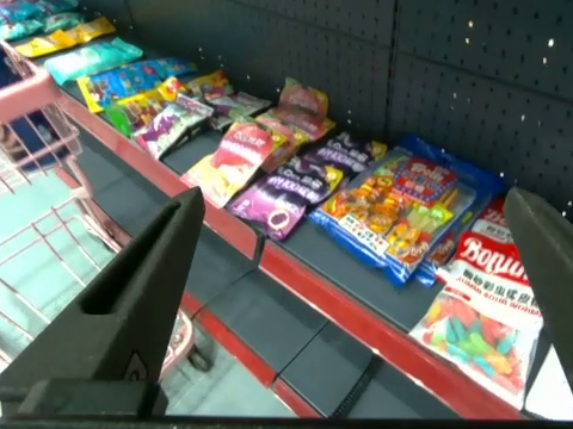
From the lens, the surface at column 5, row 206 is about 1457mm away.
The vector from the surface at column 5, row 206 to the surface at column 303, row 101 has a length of 1218mm.
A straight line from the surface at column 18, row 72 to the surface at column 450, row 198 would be 561mm long.
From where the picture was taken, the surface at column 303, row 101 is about 780mm away.
